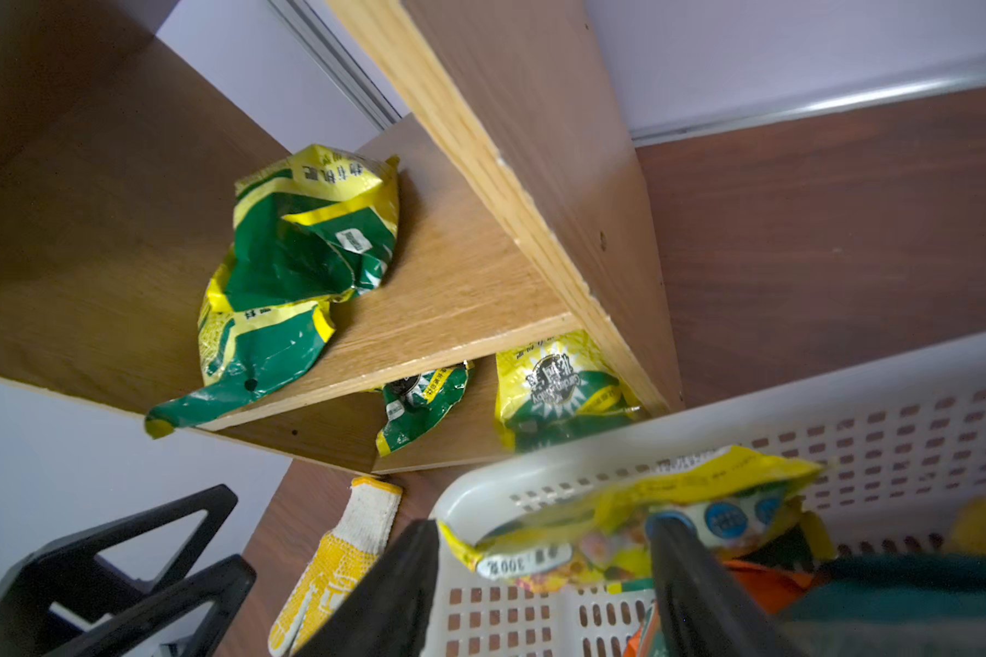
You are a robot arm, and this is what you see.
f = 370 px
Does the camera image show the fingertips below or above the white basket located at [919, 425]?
Below.
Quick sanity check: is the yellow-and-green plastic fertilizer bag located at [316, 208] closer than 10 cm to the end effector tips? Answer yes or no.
No.
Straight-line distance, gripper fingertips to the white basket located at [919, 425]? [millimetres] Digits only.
153
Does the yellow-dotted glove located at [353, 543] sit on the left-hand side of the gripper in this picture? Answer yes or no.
Yes.
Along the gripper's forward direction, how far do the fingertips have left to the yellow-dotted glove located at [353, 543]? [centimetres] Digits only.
16.7
